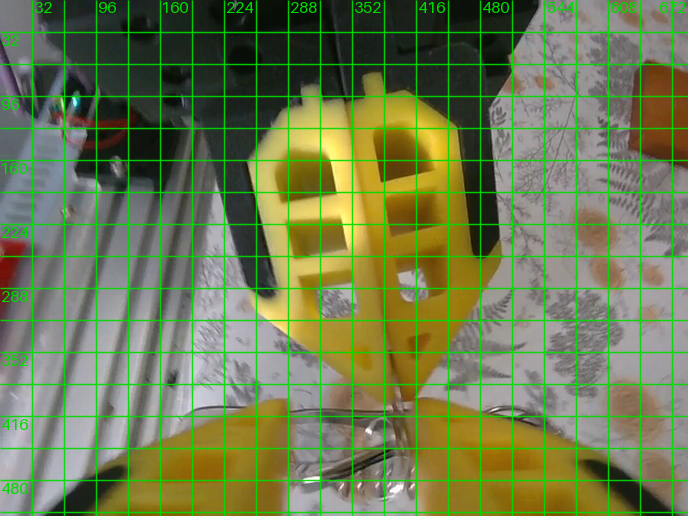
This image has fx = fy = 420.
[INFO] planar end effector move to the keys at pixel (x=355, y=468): 0.2 inches right, 5.9 inches down
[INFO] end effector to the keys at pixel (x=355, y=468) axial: 4.2 inches
